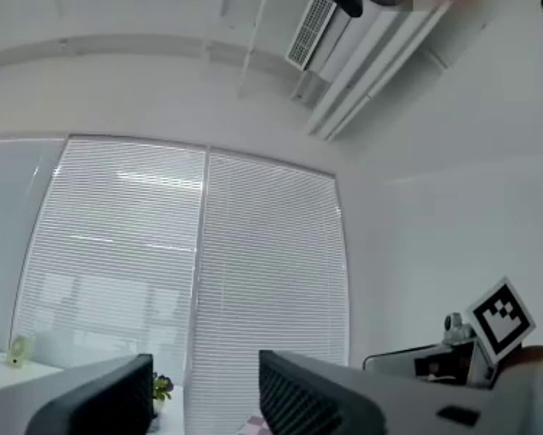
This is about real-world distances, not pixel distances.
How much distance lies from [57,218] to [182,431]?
1226 mm

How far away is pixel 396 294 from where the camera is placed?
123.9 cm

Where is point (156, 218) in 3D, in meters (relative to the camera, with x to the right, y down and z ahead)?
(-0.624, -0.006, 1.087)

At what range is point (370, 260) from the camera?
1.505 meters

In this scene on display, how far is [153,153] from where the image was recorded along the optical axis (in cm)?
121.3

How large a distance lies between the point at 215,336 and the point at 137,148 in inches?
48.52

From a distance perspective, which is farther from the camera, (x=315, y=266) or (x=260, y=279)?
(x=315, y=266)

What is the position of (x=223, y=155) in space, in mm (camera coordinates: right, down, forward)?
(-304, -418, 1416)

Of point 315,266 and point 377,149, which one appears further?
point 377,149

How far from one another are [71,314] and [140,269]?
0.452 meters

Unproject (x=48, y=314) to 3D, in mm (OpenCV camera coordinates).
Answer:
(-1102, 470, 646)

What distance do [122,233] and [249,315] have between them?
2.784ft

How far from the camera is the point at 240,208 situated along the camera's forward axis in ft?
4.370

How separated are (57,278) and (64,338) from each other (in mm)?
332

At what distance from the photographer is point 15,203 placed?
0.722 metres

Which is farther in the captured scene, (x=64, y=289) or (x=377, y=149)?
(x=377, y=149)

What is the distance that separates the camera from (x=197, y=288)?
106.2cm

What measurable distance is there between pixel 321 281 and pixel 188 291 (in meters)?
0.843

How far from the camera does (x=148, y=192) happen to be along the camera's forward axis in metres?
1.115

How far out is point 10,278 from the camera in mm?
590

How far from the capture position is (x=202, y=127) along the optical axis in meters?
1.409
